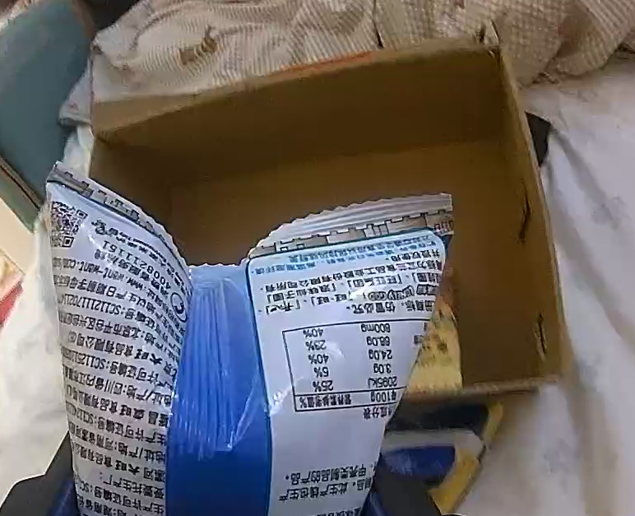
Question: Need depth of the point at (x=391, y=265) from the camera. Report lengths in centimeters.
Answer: 9.6 centimeters

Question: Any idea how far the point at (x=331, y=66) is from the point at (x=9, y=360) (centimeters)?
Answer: 41.7 centimeters

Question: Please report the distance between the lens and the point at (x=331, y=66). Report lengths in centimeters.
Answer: 28.5 centimeters

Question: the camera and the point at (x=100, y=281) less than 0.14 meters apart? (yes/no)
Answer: Yes

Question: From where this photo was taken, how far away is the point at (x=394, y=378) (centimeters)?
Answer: 8.8 centimeters

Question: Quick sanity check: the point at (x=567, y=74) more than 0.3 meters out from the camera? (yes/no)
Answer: Yes

